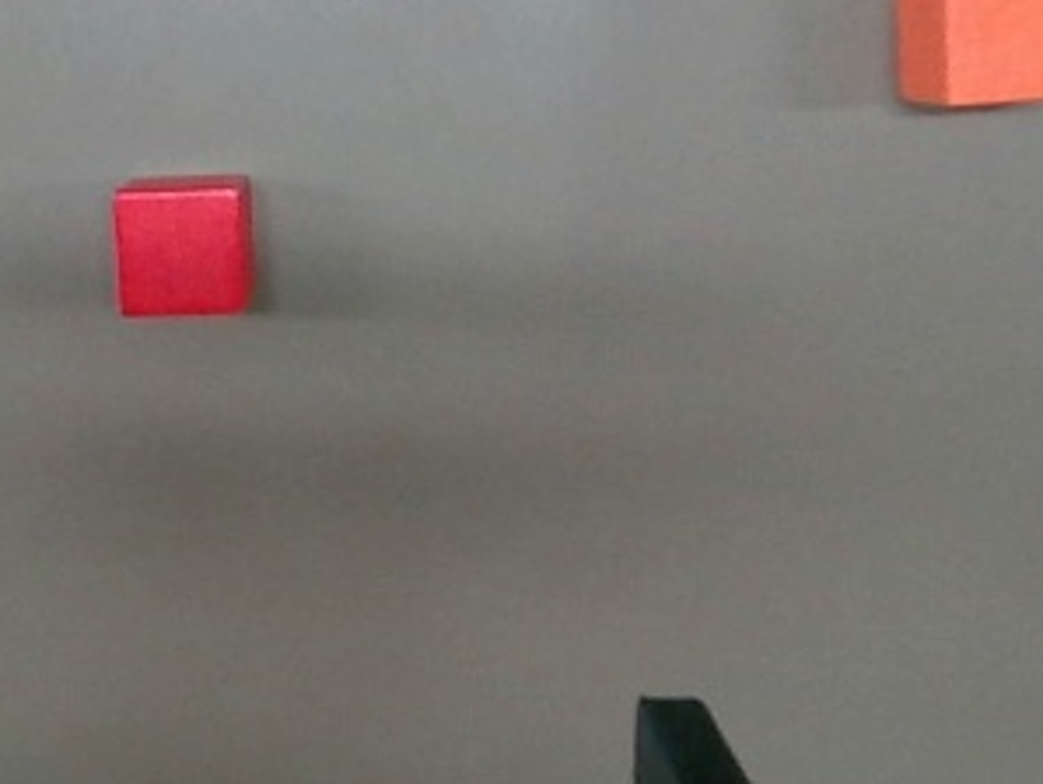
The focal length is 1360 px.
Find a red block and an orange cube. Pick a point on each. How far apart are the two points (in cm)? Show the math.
Red block: at (183, 229), depth ≈ 52.2 cm
Orange cube: at (985, 36), depth ≈ 50.9 cm
Gap in the image plane ≈ 31.2 cm
Depth gap = 52.2 - 50.9 = 1.3 cm
Straight-line distance = sqrt(gap in the image plane^2 + depth gap^2) = sqrt(31.2^2 + 1.3^2) = 31.2 cm
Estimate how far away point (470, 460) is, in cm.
57.7
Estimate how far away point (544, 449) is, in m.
0.576
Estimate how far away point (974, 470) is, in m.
0.575
